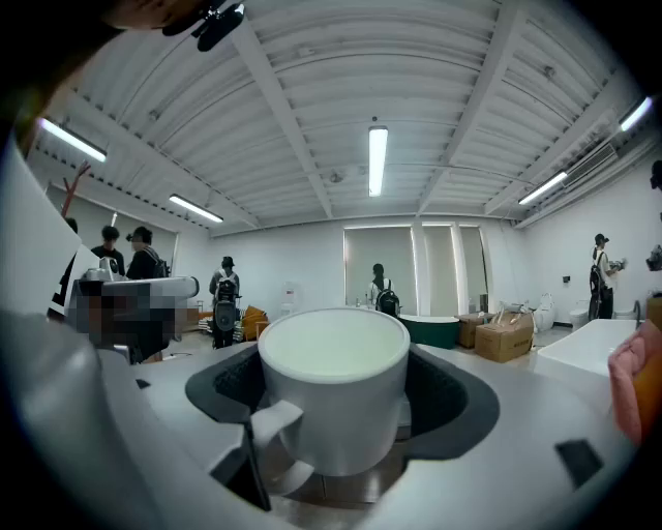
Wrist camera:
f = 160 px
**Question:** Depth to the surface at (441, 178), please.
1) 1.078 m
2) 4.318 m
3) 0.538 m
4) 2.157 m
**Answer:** 4

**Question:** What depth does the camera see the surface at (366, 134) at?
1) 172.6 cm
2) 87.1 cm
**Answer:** 1

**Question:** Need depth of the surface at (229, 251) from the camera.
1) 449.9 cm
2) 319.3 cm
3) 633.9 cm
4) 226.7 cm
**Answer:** 1

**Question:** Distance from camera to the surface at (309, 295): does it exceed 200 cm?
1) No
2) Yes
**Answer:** 2

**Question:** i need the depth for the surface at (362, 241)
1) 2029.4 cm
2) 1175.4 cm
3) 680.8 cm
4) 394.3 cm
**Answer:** 4

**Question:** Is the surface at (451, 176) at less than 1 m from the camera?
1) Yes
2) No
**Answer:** 2

